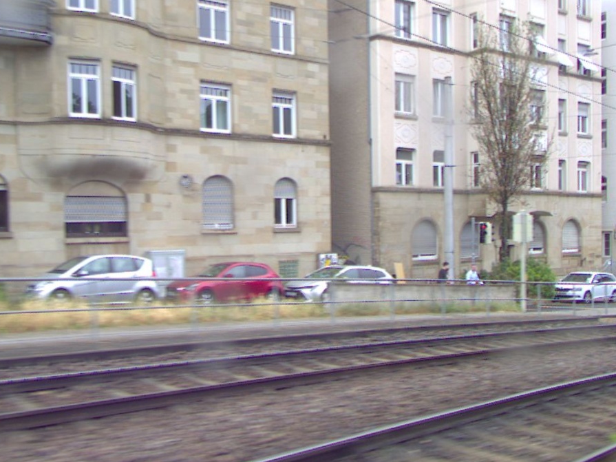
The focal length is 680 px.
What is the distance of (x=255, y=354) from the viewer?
35.3 ft

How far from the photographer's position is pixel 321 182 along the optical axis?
29.6 m

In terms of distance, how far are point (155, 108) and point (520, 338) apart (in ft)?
48.2

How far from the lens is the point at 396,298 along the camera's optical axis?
19112 millimetres

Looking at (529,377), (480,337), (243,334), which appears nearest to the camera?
(529,377)

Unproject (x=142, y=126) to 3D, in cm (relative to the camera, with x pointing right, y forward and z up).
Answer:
(-575, 2302, 349)

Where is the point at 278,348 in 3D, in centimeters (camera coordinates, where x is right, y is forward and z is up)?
(-52, 1148, -192)

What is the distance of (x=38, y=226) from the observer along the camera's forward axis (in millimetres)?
21349

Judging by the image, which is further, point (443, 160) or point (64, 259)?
point (443, 160)

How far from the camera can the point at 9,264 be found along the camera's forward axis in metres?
20.6

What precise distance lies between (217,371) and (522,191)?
101 ft

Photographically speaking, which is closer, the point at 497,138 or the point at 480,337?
the point at 480,337

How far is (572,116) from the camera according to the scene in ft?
139

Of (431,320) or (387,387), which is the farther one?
(431,320)

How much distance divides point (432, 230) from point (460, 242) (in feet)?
7.23

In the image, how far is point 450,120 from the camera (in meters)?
35.3

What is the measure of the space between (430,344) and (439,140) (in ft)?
72.3

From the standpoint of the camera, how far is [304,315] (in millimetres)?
16484

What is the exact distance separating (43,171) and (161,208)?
464 centimetres

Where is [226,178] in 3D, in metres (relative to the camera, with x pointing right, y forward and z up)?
(-3.20, 26.42, 1.96)

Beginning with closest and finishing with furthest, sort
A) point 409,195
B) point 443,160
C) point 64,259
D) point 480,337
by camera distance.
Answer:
1. point 480,337
2. point 64,259
3. point 443,160
4. point 409,195

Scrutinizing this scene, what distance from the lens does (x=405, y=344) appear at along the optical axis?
13487 millimetres

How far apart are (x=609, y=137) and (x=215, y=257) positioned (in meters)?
31.4
